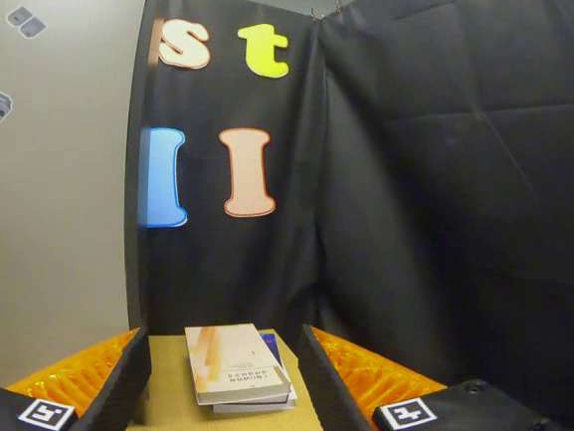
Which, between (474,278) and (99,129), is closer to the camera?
(99,129)

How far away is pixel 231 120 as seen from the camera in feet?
2.950

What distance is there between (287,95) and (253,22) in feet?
1.202

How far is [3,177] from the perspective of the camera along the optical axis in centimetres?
25.3

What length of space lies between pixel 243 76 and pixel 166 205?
0.554 metres

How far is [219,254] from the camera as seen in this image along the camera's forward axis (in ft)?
2.941

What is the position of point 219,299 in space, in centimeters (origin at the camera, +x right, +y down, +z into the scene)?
(-19.8, 29.3, 91.6)

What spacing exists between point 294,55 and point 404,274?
93.3 cm

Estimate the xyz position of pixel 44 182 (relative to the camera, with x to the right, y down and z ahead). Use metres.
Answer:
(-0.274, -0.040, 0.278)

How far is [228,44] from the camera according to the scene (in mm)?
909

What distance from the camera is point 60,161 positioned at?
0.925 feet

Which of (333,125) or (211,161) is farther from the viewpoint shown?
(333,125)

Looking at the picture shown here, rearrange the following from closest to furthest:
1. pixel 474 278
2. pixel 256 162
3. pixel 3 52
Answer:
pixel 3 52 < pixel 474 278 < pixel 256 162

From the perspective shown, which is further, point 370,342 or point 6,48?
point 370,342

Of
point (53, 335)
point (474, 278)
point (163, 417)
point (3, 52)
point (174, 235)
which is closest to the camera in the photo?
point (3, 52)

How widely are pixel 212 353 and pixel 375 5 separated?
1231 millimetres

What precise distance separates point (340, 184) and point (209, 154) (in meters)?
0.422

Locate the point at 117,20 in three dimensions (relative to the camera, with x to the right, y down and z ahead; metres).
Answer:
(-0.196, -0.276, 0.274)

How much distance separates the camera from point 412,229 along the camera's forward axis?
30.92 inches

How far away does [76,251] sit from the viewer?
30.8cm

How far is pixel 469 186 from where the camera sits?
632mm

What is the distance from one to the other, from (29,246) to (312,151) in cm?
92.1

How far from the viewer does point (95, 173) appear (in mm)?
303
